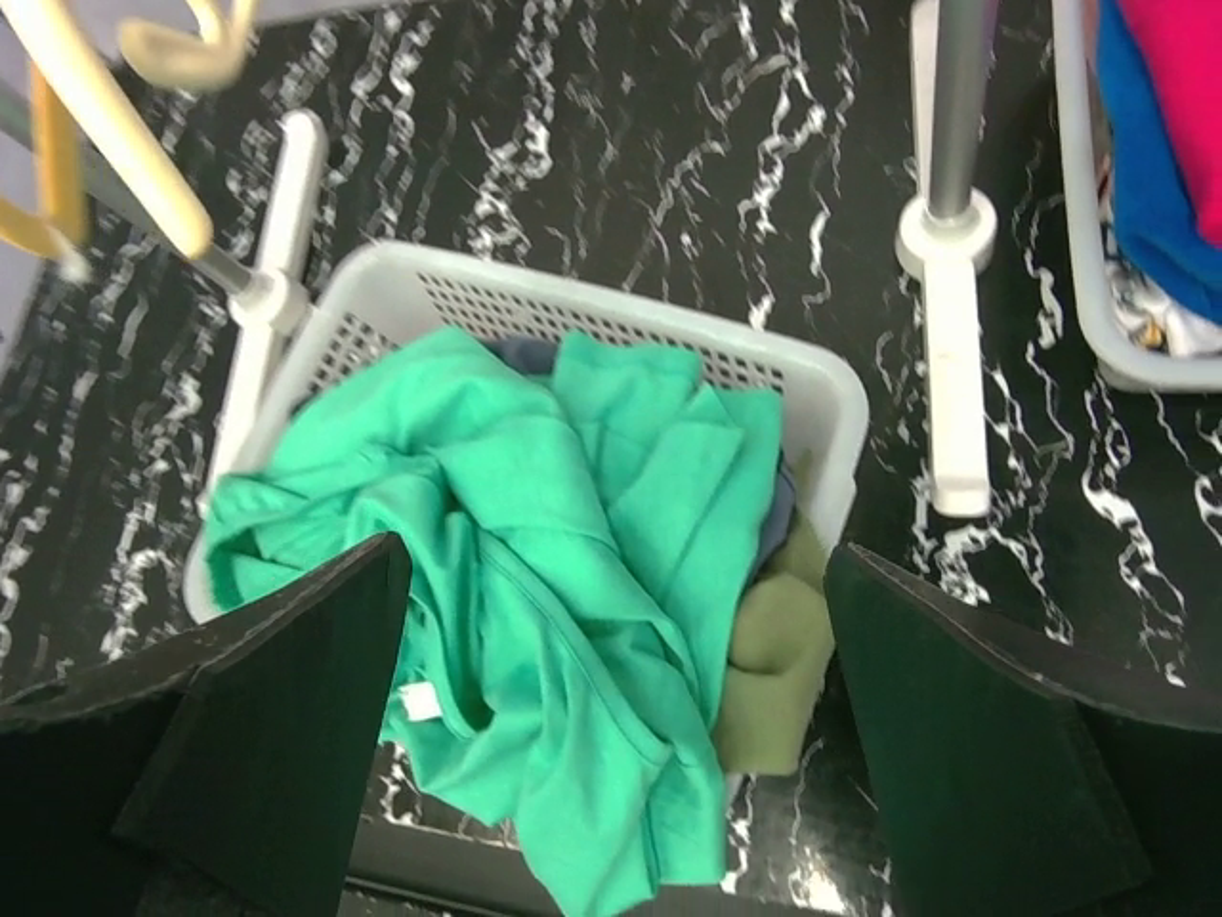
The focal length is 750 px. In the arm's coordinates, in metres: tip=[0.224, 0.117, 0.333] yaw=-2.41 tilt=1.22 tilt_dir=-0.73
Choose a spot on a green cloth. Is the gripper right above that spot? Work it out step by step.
Green cloth: at (783, 640)
Spot straight below the gripper: (741, 650)
Error right in the image ~ 0.018 m
Error up in the image ~ 0.004 m
Image right, in the arm's axes = (cos(yaw), sin(yaw)) = (cos(-2.41), sin(-2.41)) = (-0.744, -0.668)
Image up, in the arm's axes = (-sin(yaw), cos(yaw)) = (0.668, -0.744)
Move = error right * image right + error up * image up = 0.018 * (-0.744, -0.668) + 0.004 * (0.668, -0.744) = (-0.011, -0.015) m
Target = tip + move = (0.224, 0.117) + (-0.011, -0.015) = (0.213, 0.102) m
Length of the move = sqrt((-0.011)**2 + (-0.015)**2) = 0.019 m
Lined up (within 0.02 m)? 0.019 < 0.02, so yes
